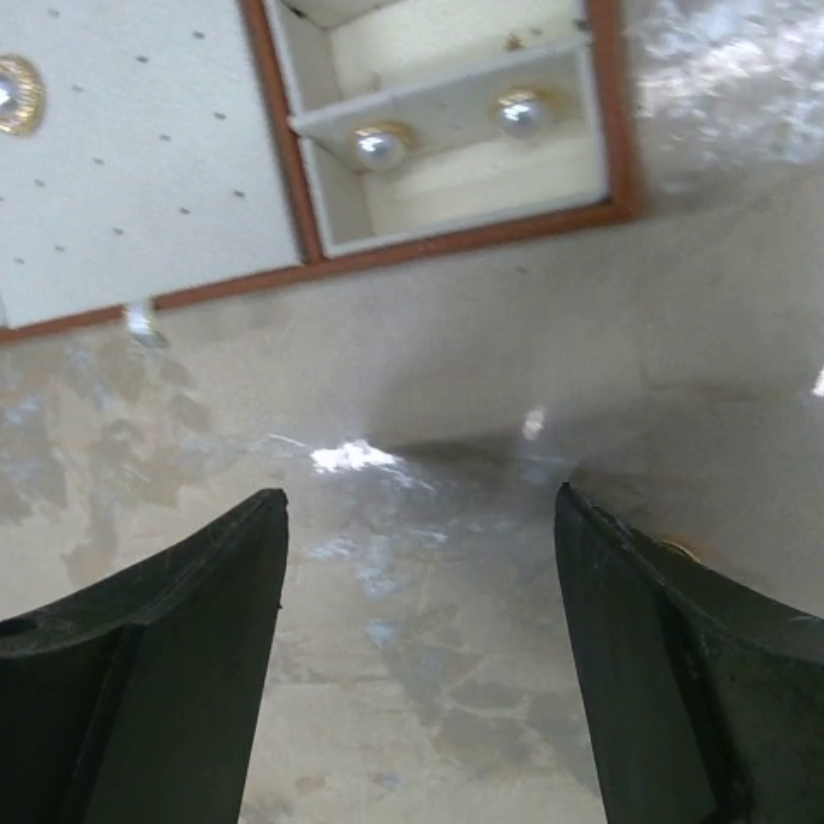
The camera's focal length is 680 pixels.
what sideways move puts the gripper in line with the round gold earring at column 9, row 91?
=> 88 mm to the left
